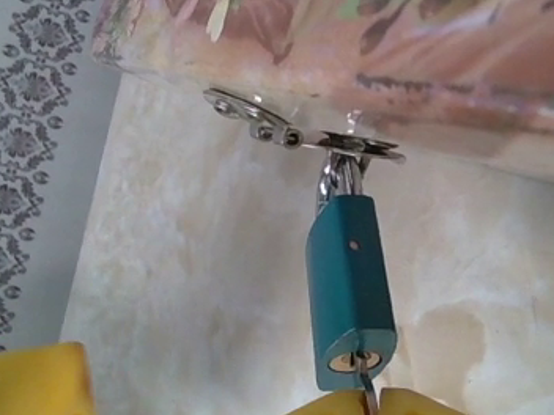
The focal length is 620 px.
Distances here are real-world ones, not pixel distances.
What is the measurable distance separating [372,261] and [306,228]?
0.456 ft

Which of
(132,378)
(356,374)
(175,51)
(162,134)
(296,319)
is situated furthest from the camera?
(162,134)

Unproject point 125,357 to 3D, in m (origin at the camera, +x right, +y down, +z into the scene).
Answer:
(-0.095, 0.095, 0.411)

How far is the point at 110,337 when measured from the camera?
0.45 metres

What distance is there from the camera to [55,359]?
0.588 feet

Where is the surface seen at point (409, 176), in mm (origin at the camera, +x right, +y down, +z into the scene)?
(40, -9, 184)

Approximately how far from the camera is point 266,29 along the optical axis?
85 mm

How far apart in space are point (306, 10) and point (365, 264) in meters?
0.04

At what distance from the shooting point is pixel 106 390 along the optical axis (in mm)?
433

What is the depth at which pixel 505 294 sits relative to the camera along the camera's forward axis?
14.1cm

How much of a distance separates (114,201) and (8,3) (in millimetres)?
273

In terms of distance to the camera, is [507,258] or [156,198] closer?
[507,258]

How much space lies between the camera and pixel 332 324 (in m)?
0.09

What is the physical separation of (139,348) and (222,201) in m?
0.13

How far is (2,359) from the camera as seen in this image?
0.19 m

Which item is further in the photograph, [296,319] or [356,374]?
[296,319]

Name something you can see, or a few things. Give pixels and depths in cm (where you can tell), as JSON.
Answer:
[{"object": "thin silvery metal key", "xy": [370, 401], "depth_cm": 8.5}, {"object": "silver hasp", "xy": [306, 134]}, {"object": "tiny padlock", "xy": [351, 277], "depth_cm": 9.3}]

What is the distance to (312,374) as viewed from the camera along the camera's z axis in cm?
20.9
